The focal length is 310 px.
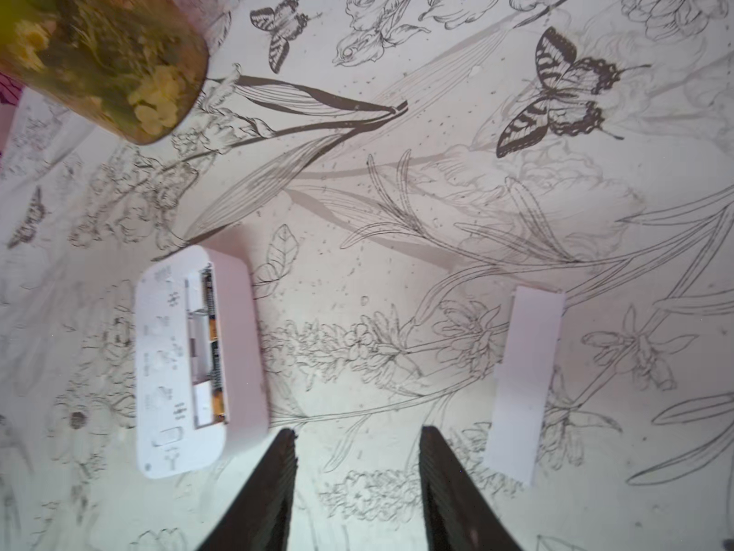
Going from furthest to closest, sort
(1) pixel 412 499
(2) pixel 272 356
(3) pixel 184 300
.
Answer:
1. (2) pixel 272 356
2. (3) pixel 184 300
3. (1) pixel 412 499

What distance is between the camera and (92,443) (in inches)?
10.93

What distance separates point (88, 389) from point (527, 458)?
379 mm

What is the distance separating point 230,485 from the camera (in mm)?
225

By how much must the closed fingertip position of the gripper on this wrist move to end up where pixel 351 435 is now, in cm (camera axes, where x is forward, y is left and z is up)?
(10.7, 0.7, -4.8)

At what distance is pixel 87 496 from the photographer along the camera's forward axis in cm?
26.7

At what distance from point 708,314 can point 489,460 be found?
0.13m

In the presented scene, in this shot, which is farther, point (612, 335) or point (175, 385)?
point (175, 385)

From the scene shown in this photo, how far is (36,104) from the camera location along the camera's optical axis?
18.24 inches

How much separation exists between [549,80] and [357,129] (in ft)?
0.45

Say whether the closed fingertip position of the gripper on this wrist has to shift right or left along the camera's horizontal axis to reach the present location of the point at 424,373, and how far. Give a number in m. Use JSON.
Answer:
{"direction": "right", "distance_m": 0.038}

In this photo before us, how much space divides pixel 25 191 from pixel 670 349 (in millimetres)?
700

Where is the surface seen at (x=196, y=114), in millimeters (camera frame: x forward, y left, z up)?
(322, 183, 161)

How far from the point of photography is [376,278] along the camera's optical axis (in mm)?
218

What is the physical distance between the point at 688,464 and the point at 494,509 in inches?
3.53

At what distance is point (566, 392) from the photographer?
0.558 ft

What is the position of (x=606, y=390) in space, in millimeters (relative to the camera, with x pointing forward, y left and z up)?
(165, -123, -55)

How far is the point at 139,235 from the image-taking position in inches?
12.34

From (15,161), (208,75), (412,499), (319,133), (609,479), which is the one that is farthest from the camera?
(15,161)

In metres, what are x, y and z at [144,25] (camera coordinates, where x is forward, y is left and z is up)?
(0.271, 0.203, 0.213)

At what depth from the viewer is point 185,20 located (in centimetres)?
31.4

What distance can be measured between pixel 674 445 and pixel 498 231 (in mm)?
126

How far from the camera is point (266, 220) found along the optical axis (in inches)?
10.29

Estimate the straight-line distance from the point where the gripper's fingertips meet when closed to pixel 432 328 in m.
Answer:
0.11

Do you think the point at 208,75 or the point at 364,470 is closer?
the point at 364,470

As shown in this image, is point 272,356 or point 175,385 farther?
point 272,356

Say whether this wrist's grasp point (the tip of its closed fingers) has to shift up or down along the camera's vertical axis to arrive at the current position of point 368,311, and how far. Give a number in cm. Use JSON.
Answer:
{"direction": "up", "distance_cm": 2.6}
